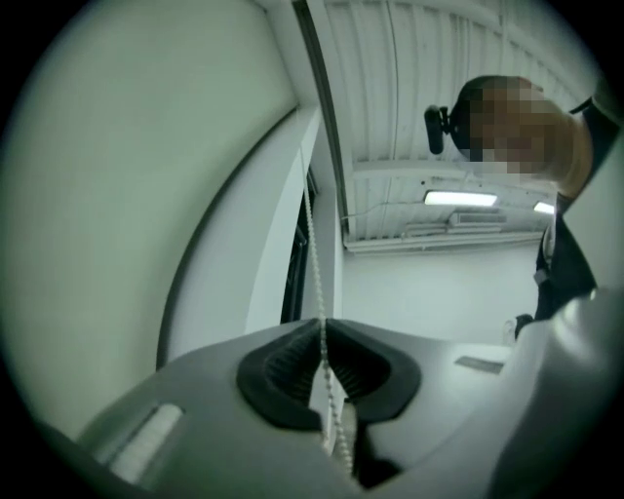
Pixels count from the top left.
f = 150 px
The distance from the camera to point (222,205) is 31 centimetres.
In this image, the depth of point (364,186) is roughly 172 centimetres.
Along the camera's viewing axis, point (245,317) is 17 centimetres out.
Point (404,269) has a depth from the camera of 230 centimetres.
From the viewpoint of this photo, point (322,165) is 124 centimetres away.
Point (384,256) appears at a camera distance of 249 centimetres.
